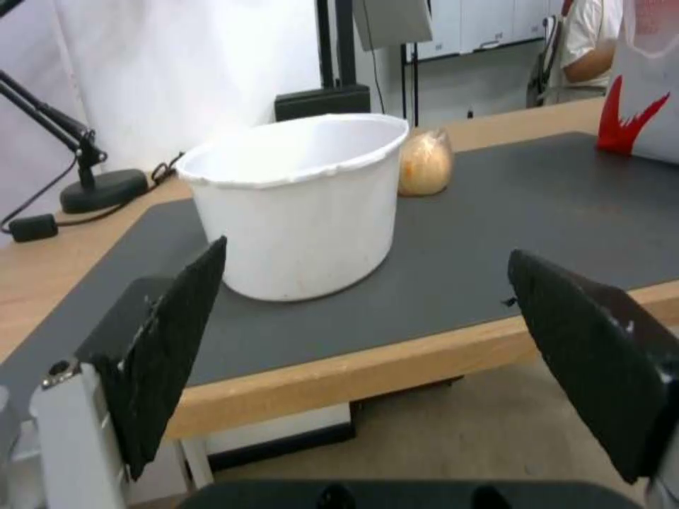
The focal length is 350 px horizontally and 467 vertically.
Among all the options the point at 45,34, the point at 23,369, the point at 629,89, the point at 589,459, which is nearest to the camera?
the point at 23,369

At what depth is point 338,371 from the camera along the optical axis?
0.247 metres

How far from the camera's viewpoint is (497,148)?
0.611m

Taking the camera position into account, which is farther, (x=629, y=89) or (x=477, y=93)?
(x=477, y=93)

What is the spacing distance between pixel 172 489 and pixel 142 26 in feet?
3.295

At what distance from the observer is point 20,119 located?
71.1 cm

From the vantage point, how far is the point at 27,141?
2.375 feet

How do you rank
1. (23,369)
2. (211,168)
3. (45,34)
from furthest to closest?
1. (45,34)
2. (211,168)
3. (23,369)

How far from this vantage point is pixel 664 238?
0.321m

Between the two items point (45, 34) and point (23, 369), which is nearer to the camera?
point (23, 369)

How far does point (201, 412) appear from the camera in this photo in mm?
243

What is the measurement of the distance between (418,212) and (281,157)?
0.600 ft

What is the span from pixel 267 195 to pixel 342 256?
7.8cm

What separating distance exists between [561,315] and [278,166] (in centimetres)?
39.3

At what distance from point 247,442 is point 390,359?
1.009m

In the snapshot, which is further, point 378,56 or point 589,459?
point 378,56

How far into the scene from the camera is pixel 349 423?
1149 millimetres

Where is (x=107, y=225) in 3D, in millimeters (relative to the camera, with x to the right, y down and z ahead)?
(-360, -36, 531)

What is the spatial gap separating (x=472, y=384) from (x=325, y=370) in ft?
3.893

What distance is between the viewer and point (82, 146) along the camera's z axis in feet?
2.032

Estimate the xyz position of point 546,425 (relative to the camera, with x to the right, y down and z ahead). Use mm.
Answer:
(680, 414, 1112)

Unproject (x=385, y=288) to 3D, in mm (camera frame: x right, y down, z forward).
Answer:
(43, 22, 310)

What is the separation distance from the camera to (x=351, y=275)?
1.022 feet
